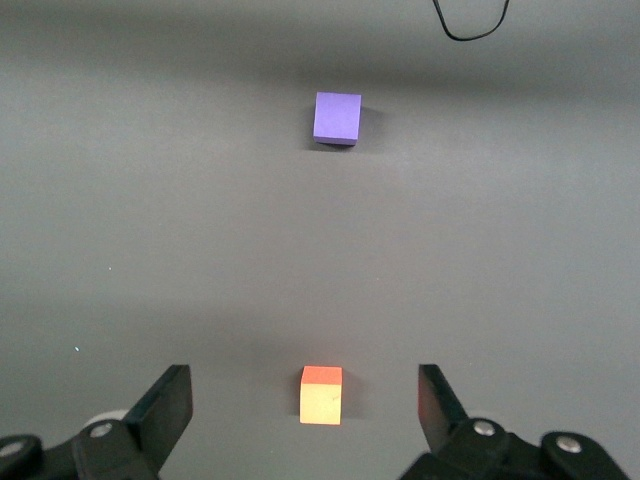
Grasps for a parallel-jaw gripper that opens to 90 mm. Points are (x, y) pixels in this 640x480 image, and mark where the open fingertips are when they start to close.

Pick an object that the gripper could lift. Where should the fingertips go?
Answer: [[309, 119], [365, 122]]

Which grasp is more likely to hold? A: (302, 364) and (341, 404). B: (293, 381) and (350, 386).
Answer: B

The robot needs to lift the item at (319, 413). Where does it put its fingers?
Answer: [[296, 392], [347, 394]]

